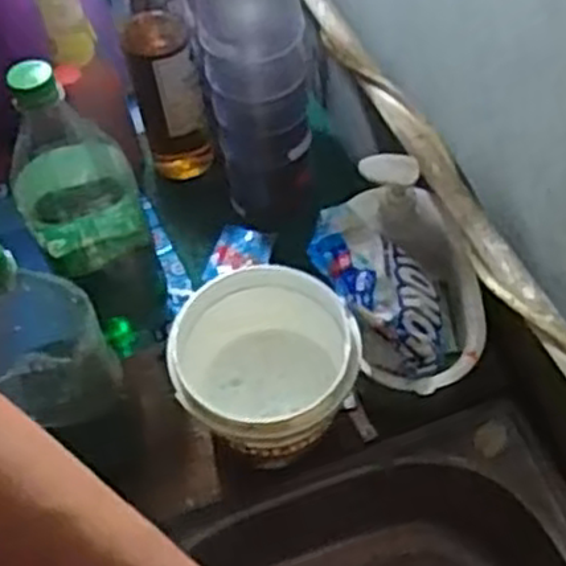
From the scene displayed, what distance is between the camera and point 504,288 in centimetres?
60.5

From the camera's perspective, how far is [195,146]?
35.70 inches

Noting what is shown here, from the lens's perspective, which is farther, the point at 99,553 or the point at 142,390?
the point at 142,390

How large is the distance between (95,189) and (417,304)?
27.6 centimetres

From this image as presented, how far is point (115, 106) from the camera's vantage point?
921 millimetres

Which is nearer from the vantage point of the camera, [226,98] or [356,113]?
[226,98]

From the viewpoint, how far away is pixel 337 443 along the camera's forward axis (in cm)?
72.5

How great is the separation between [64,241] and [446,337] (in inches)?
11.94

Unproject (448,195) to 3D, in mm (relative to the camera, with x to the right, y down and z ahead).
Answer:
(128, -68, 667)

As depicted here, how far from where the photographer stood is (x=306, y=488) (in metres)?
0.722

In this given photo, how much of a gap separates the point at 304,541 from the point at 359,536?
0.052 m

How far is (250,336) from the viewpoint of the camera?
2.362ft

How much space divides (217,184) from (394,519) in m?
0.381

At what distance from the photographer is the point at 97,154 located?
70.3cm

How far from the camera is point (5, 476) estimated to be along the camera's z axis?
13.82 inches

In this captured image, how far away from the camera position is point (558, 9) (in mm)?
533

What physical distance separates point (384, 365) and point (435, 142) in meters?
0.192

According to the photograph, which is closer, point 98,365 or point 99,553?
point 99,553

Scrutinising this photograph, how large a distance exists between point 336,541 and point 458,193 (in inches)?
13.90

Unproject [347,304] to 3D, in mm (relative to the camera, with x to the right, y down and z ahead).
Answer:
(48, 16, 644)

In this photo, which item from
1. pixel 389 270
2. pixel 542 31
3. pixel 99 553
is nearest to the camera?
pixel 99 553

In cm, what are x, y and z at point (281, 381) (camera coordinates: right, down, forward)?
(-0.1, 8.0, 70.6)

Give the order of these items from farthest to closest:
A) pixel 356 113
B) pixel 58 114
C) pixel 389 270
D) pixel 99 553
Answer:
pixel 356 113
pixel 389 270
pixel 58 114
pixel 99 553
